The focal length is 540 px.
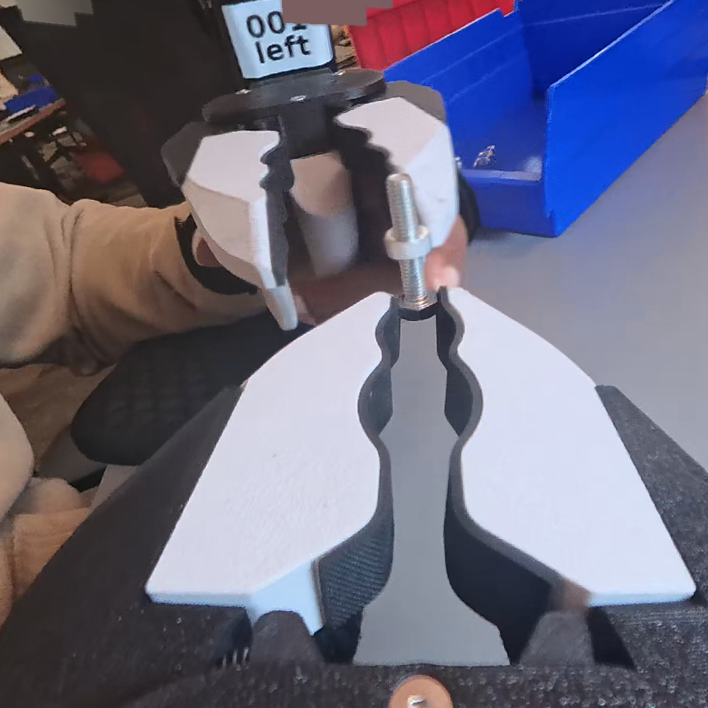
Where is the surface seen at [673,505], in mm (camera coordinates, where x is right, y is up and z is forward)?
(44, -20, 70)

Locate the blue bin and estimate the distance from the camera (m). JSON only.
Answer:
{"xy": [614, 105], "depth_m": 0.340}

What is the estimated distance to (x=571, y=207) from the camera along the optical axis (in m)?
0.352

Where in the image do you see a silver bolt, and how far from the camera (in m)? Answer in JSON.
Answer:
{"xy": [407, 239], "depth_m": 0.119}

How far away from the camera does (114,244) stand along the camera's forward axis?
382 mm

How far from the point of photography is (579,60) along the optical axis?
0.524 meters

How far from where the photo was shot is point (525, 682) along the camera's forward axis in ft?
0.168

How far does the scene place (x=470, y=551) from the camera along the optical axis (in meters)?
0.070

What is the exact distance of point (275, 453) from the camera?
85 millimetres

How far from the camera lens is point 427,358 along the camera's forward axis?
310 millimetres

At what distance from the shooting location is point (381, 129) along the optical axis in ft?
0.540

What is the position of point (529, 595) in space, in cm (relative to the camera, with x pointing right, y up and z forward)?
(2.2, -2.9, 6.6)
